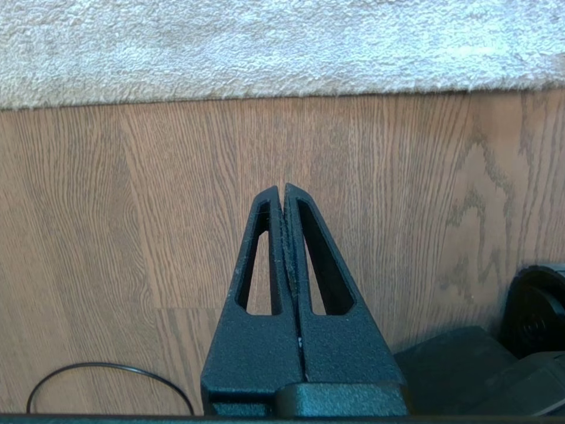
distance the ribbed wheel located at (554, 294) and pixel (538, 171)
(in centimetres) Digits only. Answer: 13.8
I need to know which is nearer the camera, the ribbed wheel located at (554, 294) or pixel (145, 300). Answer: ribbed wheel located at (554, 294)
Calculate the distance from pixel (145, 300) to pixel (550, 168). (in centimetres) Digits only. Answer: 52.6
camera to pixel (45, 360) distance pls
(in centimetres) Digits only. Answer: 55.5
100 cm: is pixel (147, 265) farther than that from the camera? Answer: no
i need the depth for pixel (538, 171)
(in centimetres) Digits only. Answer: 46.2
Estimate the camera's range to pixel (550, 168). (in centimetres) Digits only. Answer: 46.1
